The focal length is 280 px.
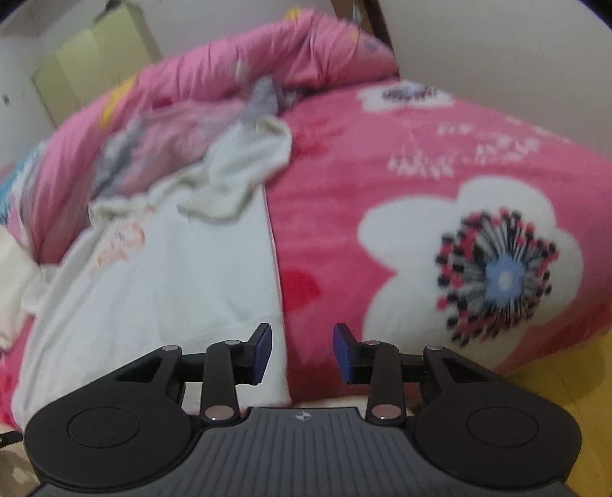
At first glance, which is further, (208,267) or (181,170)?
(181,170)

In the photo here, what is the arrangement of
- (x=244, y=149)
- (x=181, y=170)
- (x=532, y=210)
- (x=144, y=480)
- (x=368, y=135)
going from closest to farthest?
(x=144, y=480), (x=532, y=210), (x=368, y=135), (x=244, y=149), (x=181, y=170)

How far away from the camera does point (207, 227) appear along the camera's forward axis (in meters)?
0.32

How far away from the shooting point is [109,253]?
1.328 ft

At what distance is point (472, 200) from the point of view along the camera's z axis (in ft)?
0.71

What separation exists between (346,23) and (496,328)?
866mm

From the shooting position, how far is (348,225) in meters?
0.25

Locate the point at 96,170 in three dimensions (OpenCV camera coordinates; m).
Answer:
(-0.485, -0.215, 0.507)

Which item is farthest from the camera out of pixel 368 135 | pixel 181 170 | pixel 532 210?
pixel 181 170

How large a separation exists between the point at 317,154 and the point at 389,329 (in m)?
0.29

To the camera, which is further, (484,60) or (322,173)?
(484,60)

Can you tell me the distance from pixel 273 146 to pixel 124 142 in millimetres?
349

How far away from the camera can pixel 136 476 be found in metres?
0.03

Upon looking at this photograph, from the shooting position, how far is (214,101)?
574 millimetres

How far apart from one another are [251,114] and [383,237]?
18.88 inches

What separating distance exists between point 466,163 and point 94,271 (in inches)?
21.79

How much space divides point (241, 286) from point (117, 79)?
2.50 metres

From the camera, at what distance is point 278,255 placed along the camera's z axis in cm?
25.1

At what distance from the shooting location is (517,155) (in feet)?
0.79

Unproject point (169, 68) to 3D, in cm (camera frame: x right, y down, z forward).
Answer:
(-32.6, -46.6, 50.8)

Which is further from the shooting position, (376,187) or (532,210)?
(376,187)

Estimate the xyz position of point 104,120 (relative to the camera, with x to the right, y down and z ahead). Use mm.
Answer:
(-458, -325, 470)

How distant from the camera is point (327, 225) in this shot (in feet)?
0.85
